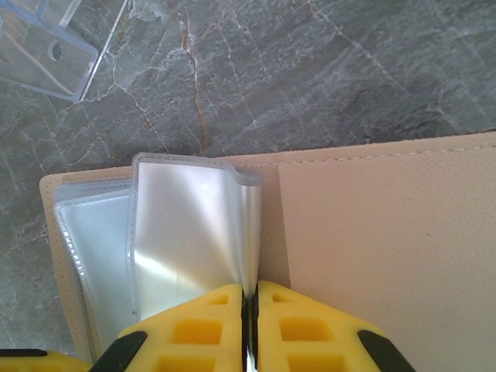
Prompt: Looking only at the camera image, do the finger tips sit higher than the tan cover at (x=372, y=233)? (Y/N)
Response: N

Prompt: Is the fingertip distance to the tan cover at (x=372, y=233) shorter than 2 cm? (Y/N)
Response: N

